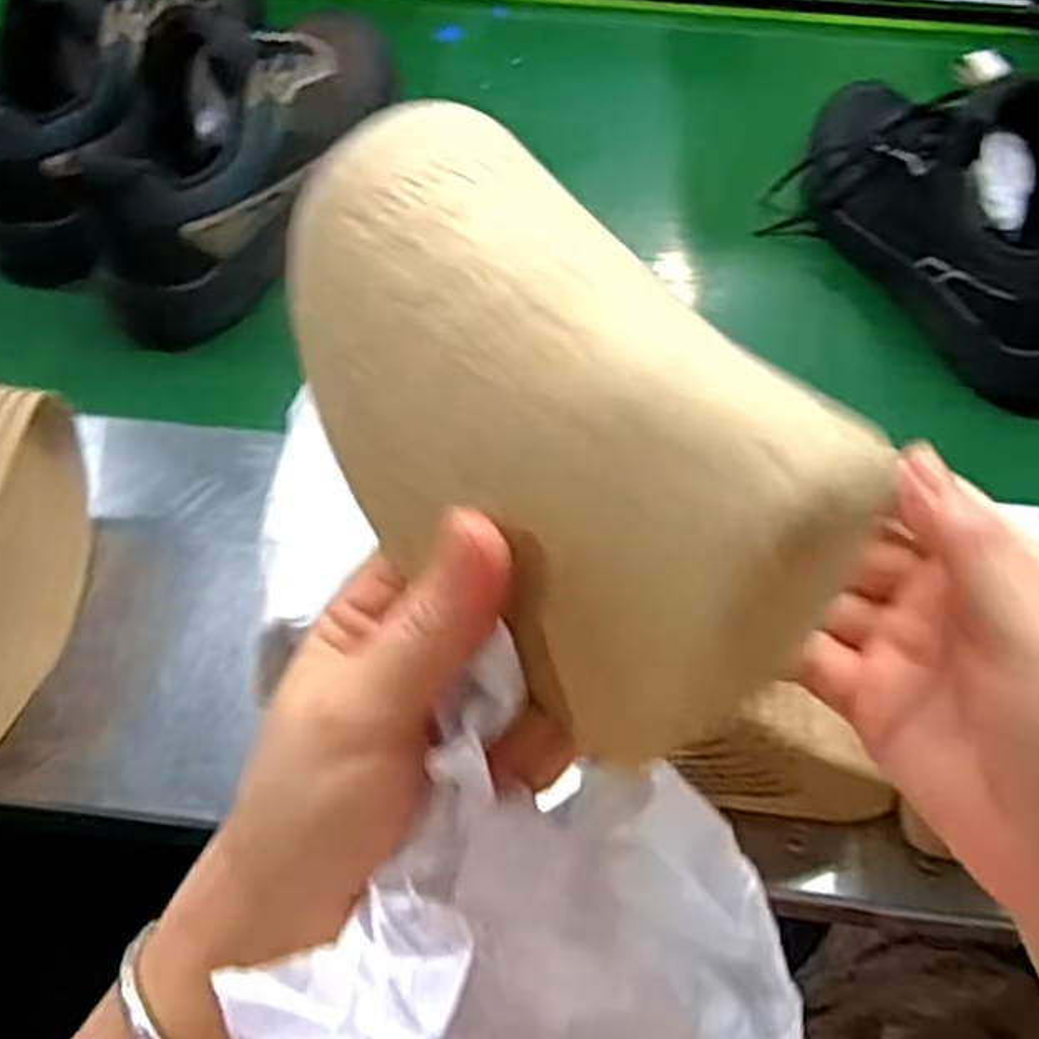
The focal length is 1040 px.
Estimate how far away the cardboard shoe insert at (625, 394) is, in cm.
24.7
